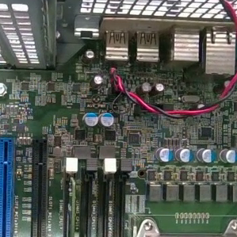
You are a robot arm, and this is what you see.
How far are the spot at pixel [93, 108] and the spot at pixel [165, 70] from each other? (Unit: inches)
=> Around 2.0 inches.
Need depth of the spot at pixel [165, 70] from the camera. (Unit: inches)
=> It's about 8.0 inches away.
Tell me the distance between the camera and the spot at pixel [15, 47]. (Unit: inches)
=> Approximately 5.7 inches.
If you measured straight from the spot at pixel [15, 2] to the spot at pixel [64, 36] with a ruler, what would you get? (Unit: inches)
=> Close to 3.4 inches.
